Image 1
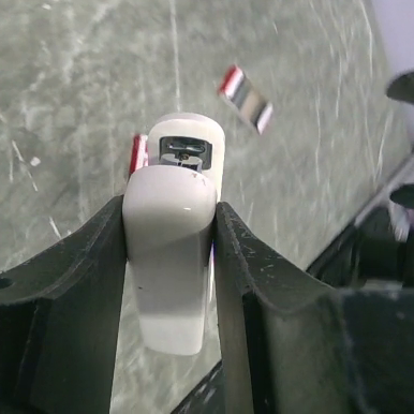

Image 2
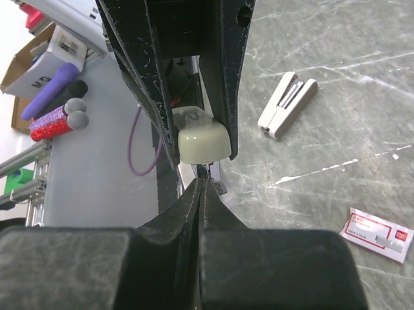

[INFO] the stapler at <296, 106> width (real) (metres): 0.05
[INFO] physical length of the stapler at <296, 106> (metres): 0.10
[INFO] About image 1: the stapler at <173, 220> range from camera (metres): 0.13
